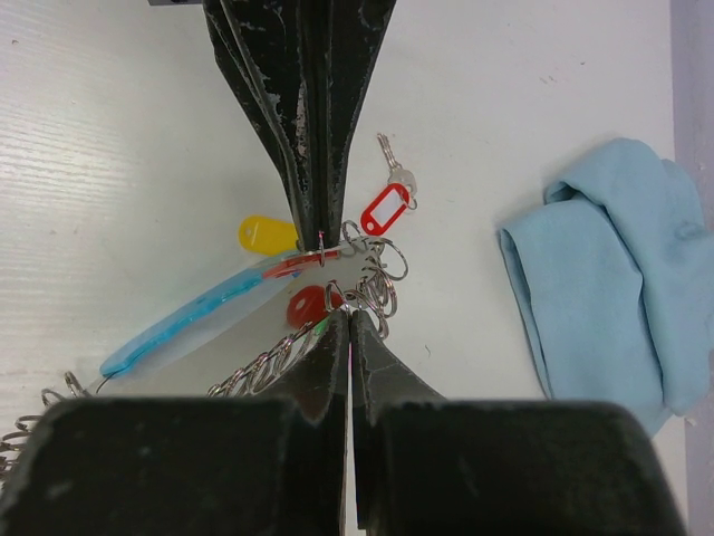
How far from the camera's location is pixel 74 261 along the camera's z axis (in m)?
0.226

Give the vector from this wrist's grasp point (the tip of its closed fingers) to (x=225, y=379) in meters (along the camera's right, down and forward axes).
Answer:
(-0.076, 0.048, 0.109)

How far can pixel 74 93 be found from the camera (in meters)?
0.232

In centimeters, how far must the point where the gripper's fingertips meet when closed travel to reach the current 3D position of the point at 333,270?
5.3

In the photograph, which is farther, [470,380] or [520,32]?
[520,32]

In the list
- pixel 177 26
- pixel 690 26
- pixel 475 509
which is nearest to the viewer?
pixel 475 509

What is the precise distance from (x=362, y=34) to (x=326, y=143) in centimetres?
3.0

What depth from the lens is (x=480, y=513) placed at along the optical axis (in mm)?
29

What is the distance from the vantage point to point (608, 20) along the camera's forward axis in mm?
491

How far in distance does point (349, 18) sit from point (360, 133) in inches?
8.69

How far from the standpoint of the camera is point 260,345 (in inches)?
10.67

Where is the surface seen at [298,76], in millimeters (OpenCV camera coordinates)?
(-15, -48, 109)

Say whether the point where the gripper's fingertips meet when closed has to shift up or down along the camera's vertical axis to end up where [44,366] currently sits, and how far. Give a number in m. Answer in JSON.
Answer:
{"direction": "down", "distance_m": 0.032}

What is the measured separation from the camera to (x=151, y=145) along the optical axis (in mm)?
248

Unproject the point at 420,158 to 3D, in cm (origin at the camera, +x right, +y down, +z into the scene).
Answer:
(5.0, -8.8, 34.4)

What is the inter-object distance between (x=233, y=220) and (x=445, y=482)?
0.256 meters

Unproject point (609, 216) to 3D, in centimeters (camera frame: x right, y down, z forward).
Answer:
(22.2, -4.7, 37.9)

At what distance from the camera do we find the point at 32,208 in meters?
0.219

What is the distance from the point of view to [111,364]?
9.07 inches

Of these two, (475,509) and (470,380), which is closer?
(475,509)

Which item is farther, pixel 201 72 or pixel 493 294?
pixel 493 294

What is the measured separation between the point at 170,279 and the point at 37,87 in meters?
0.119

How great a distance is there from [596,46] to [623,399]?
0.375m

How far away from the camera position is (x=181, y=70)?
0.850ft

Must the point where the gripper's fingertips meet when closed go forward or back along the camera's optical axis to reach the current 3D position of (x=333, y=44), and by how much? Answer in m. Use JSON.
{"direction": "back", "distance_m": 0.045}

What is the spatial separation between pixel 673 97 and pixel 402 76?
431mm

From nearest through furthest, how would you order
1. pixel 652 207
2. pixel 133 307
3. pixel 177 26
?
pixel 133 307, pixel 177 26, pixel 652 207
